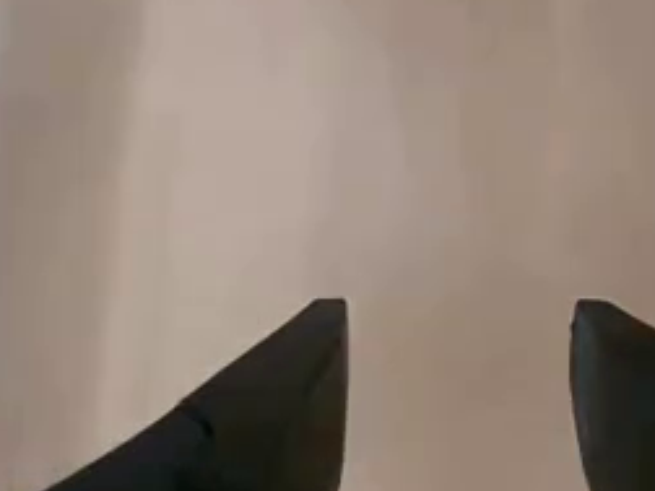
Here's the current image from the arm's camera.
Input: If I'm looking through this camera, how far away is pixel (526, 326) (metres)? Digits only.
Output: 0.266
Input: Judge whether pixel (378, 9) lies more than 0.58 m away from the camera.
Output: No.
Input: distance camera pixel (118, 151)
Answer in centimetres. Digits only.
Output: 27.9
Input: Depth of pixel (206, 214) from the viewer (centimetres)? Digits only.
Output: 27.6
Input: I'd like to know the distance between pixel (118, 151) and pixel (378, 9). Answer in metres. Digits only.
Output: 0.098
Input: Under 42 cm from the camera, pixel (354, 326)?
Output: Yes.
